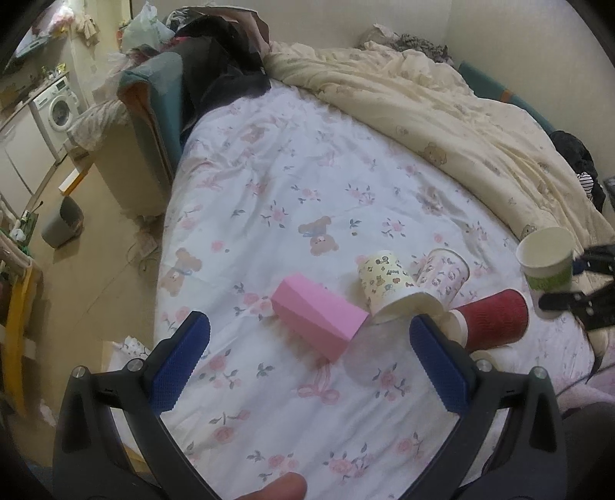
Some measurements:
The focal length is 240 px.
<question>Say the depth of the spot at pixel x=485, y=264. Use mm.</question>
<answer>339 millimeters.</answer>
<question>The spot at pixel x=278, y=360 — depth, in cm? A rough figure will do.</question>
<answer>24 centimeters.</answer>
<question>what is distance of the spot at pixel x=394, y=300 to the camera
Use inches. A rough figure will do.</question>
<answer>9 inches.</answer>
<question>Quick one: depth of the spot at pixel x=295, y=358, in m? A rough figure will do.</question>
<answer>0.24 meters.</answer>
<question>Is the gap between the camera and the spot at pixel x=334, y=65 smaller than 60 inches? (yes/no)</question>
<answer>Yes.</answer>
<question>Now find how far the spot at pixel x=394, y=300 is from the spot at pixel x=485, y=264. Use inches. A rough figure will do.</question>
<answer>10 inches.</answer>
